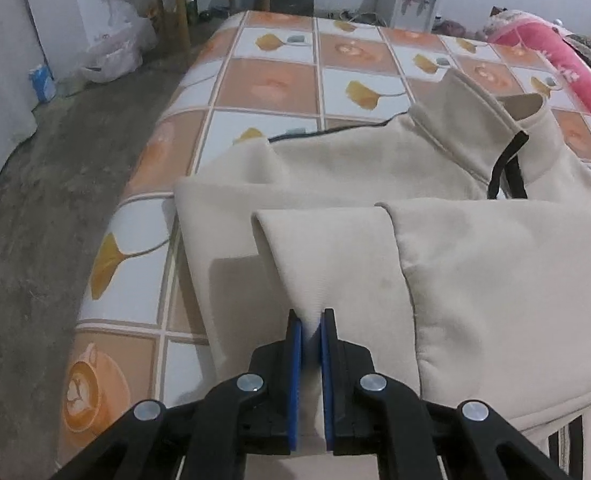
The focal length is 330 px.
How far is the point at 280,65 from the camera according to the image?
323mm

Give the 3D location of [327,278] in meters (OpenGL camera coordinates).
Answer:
(0.013, -0.015, -0.132)

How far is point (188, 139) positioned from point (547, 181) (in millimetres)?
324

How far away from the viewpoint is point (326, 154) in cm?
23.3

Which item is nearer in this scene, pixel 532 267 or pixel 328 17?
pixel 532 267

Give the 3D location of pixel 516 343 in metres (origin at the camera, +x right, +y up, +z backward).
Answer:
(0.105, -0.050, -0.127)

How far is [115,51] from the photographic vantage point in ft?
3.495

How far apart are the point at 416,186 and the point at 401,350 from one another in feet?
0.481

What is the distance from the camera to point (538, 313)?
0.133 metres

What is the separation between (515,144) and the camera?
0.219m

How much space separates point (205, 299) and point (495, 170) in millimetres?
236

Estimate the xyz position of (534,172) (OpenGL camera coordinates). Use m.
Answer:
(0.216, 0.062, -0.239)

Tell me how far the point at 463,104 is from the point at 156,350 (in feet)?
0.891

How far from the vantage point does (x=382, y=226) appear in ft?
0.494

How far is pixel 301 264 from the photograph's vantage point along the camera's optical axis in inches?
5.18

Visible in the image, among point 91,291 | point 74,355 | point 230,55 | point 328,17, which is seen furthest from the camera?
point 328,17

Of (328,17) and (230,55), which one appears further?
(328,17)

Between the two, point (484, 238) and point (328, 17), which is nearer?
point (484, 238)

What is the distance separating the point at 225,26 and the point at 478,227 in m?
0.426

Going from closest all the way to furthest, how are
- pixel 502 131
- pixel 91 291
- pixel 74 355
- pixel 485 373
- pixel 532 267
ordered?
1. pixel 485 373
2. pixel 532 267
3. pixel 74 355
4. pixel 91 291
5. pixel 502 131

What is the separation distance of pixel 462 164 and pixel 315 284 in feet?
0.579

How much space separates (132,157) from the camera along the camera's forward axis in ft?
3.015

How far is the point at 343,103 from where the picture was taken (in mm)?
297
